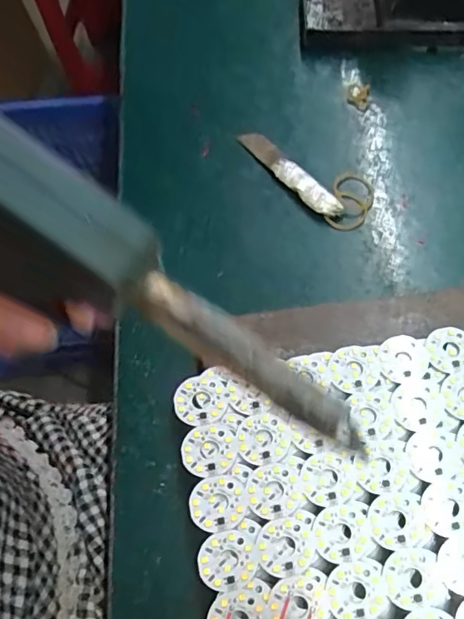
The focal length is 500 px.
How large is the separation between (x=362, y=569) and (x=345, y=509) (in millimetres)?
33

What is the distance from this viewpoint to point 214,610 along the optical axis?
0.235 meters

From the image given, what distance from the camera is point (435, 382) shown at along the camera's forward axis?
284mm

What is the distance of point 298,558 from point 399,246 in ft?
0.740

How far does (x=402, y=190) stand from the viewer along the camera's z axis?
0.381 metres

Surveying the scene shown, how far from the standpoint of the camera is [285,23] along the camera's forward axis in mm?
478

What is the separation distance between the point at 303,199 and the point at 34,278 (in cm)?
23.5

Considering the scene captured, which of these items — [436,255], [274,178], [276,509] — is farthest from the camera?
[274,178]

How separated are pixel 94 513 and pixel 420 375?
23.2cm

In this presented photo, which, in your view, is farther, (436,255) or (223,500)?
(436,255)

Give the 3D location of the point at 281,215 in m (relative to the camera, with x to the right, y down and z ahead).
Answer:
(0.040, -0.063, 0.385)

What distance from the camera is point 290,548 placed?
24.5 centimetres

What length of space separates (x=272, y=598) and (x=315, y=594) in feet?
0.074

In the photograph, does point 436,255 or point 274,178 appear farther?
point 274,178

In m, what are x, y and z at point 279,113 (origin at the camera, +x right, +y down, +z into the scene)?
(0.043, -0.148, 0.440)

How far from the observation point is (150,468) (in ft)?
0.979

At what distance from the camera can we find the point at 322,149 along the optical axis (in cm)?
40.9

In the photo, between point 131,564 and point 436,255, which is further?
point 436,255

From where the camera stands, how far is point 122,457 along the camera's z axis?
0.305 metres

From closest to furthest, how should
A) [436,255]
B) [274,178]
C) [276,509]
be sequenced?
[276,509]
[436,255]
[274,178]

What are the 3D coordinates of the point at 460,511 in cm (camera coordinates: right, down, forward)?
(12.5, 11.0, 24.1)

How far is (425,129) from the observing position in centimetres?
40.6

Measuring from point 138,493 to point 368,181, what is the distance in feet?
0.900
